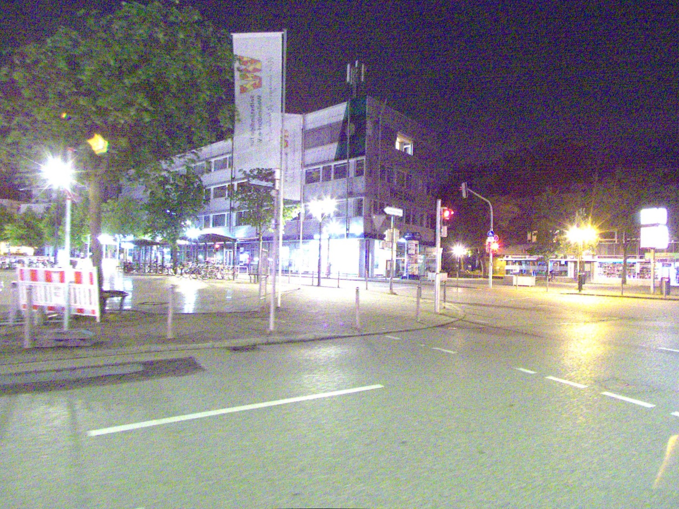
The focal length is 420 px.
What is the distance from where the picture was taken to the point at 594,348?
296 inches

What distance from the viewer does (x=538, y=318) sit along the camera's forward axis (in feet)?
39.4

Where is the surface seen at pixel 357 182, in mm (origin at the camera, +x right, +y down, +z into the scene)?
(1660, -6384, 38475)

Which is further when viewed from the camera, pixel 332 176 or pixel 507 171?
pixel 507 171

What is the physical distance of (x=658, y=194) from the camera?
148ft

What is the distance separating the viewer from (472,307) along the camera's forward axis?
47.3ft

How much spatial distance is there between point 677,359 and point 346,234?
32511mm

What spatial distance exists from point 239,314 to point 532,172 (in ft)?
221

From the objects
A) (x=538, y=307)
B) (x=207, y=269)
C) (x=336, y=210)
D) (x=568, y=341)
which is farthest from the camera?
(x=336, y=210)

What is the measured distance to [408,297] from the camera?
55.3ft

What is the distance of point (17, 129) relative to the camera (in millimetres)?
7674

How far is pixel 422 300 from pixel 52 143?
12.3 meters

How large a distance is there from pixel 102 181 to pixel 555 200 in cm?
4506

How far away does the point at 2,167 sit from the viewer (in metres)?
8.24

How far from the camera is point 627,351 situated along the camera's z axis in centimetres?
734

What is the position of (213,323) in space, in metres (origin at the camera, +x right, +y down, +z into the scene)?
(-2.62, 1.37, 8.59)

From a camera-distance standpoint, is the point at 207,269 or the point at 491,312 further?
the point at 207,269

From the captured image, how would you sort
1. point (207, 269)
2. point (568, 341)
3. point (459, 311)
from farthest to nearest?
point (207, 269)
point (459, 311)
point (568, 341)

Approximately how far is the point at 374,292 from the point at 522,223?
34102mm

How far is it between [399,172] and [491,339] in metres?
37.1

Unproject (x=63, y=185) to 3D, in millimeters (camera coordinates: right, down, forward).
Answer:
(-4209, -1013, 6232)

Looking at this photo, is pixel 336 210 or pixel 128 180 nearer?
pixel 128 180

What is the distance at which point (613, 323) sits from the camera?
36.7 feet
